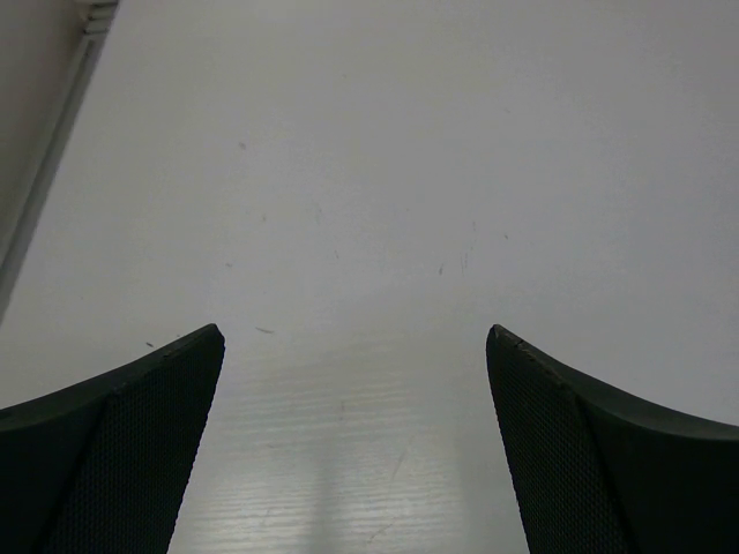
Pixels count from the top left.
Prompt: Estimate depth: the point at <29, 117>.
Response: 41.1 cm

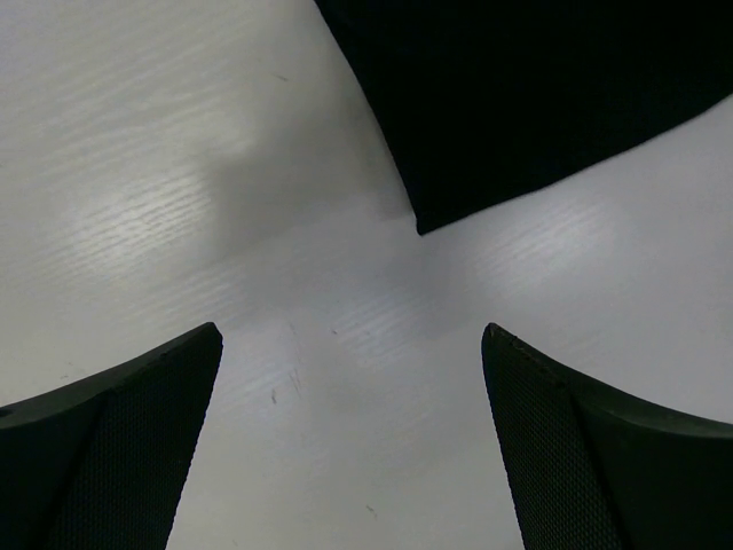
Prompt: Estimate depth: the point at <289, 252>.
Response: 22.4 cm

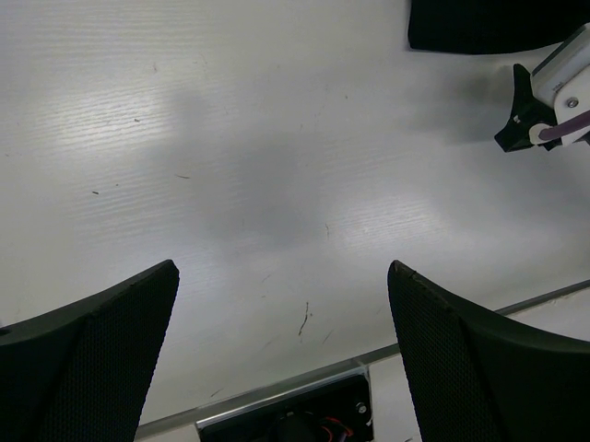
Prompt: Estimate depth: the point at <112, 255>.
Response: 31.8 cm

